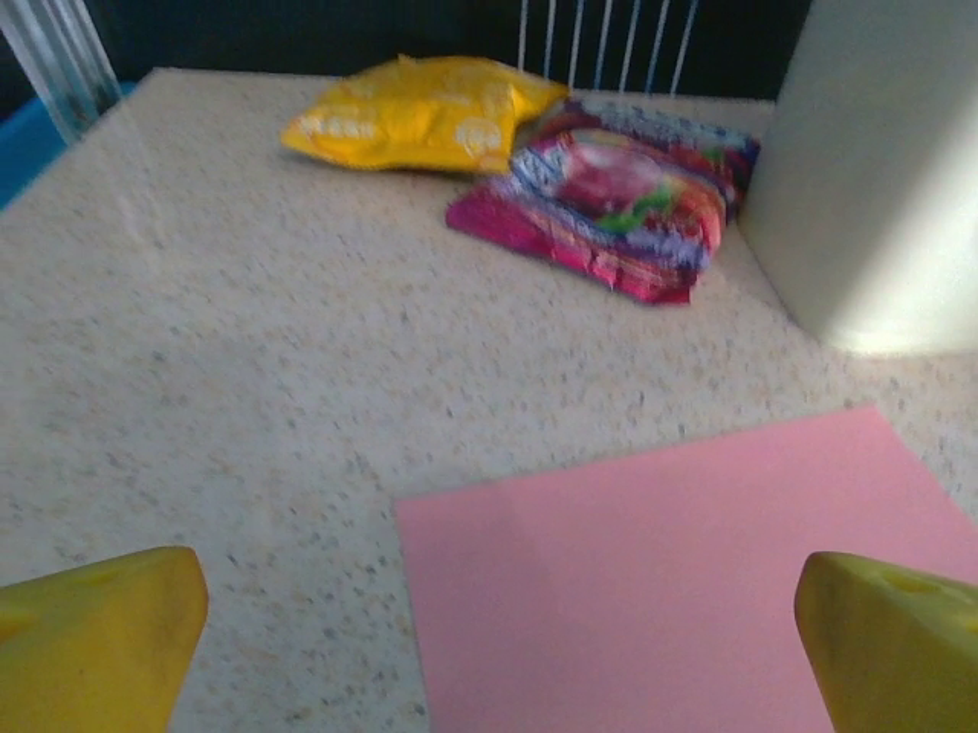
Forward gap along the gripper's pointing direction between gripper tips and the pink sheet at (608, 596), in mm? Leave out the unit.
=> 66
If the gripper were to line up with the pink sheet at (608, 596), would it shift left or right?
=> right
